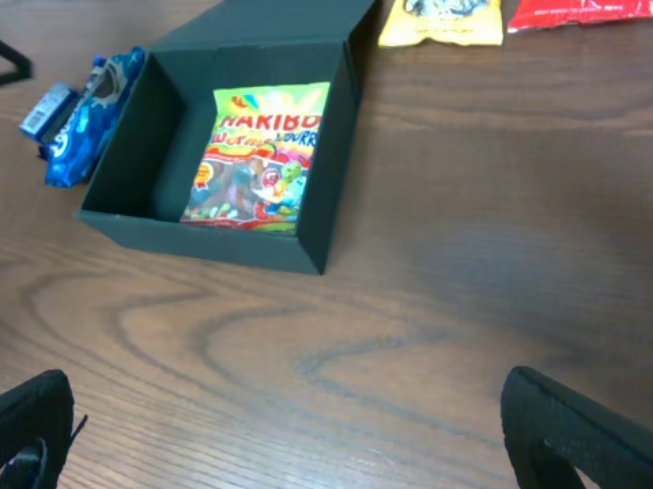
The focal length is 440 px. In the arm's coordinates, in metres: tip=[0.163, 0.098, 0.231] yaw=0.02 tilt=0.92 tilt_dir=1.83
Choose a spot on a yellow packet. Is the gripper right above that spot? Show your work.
Yellow packet: pixel (461, 22)
Going straight down, the gripper lands at: (386, 440)
Gap right in the image: about 0.106 m
Gap up in the image: about 0.355 m
Image right, in the arm's axes = (cos(yaw), sin(yaw)) = (cos(0.02), sin(0.02)) = (1.000, 0.020)
Image up, in the arm's axes = (-sin(yaw), cos(yaw)) = (-0.020, 1.000)
Move = gap right * image right + gap up * image up = 0.106 * (1.000, 0.020) + 0.355 * (-0.020, 1.000) = (0.099, 0.357) m
Goal = tip + move = (0.163, 0.098) + (0.099, 0.357) = (0.262, 0.455) m
Distance to move = sqrt(0.099^2 + 0.357^2) = 0.370 m
Lined up (within 0.02 m)? 0.370 >= 0.02, so no
